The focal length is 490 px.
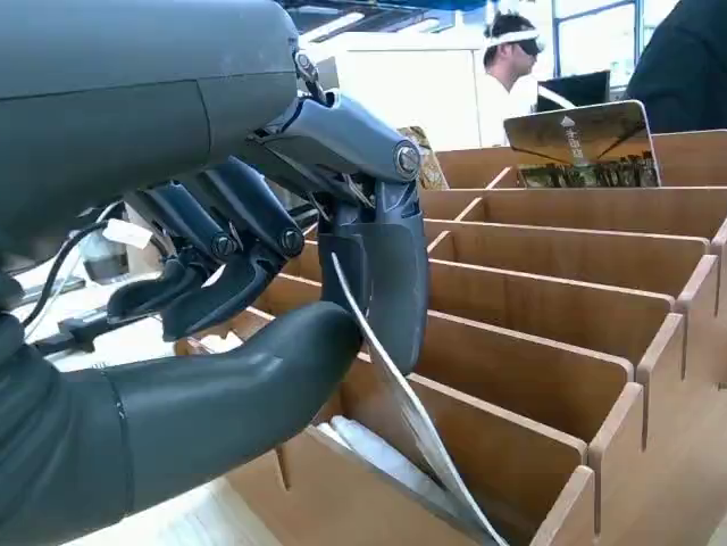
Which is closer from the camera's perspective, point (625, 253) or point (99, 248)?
point (625, 253)

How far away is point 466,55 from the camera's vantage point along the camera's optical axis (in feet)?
1.763

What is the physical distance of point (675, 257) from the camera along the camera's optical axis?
0.140 meters

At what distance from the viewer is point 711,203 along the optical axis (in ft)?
0.487

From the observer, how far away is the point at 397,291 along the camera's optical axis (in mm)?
121

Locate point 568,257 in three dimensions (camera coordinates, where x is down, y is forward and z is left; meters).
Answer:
(-0.005, 0.166, -0.071)

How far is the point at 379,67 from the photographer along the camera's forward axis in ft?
1.550

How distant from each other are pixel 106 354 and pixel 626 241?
36.2 centimetres

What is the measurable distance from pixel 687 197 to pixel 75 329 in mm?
471

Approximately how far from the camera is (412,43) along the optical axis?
0.489 metres

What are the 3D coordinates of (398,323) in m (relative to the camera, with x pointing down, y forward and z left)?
(0.012, 0.120, -0.009)

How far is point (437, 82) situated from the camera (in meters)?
0.518

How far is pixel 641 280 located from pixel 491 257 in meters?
0.056

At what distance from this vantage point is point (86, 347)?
44.5 cm

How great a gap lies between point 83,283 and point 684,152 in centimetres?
79.6

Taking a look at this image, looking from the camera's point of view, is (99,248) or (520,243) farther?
(99,248)

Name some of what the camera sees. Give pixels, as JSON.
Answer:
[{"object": "thin card", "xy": [409, 400]}, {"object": "card rack", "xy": [610, 377]}]
